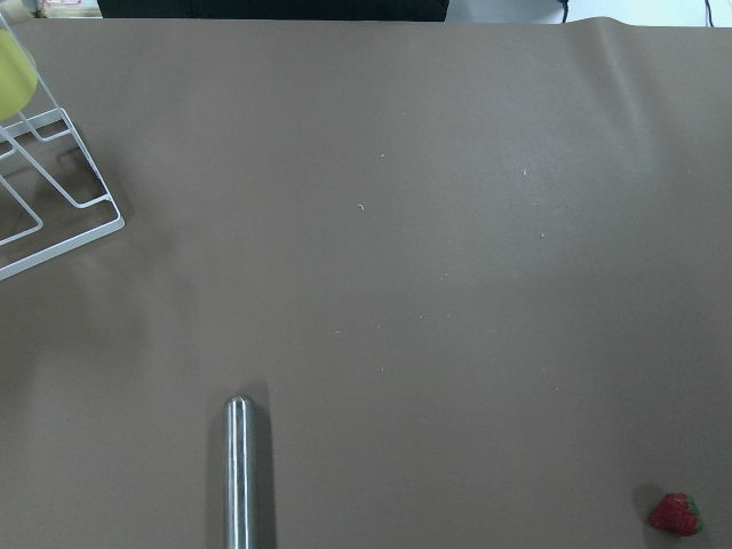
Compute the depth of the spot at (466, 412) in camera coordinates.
From the viewpoint of this photo, the spot at (466, 412) is 44.3 centimetres away.

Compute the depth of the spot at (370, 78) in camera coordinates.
From the viewpoint of this photo, the spot at (370, 78) is 56.2 centimetres away.

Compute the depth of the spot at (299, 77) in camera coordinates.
From the viewpoint of this photo, the spot at (299, 77) is 54.9 centimetres away.

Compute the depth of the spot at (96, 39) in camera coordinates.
From the viewpoint of this photo, the spot at (96, 39) is 53.1 centimetres away.

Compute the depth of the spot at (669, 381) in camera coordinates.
From the viewpoint of this photo, the spot at (669, 381) is 48.0 centimetres away.

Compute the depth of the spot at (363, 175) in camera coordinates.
From the viewpoint of this photo, the spot at (363, 175) is 51.6 centimetres away.

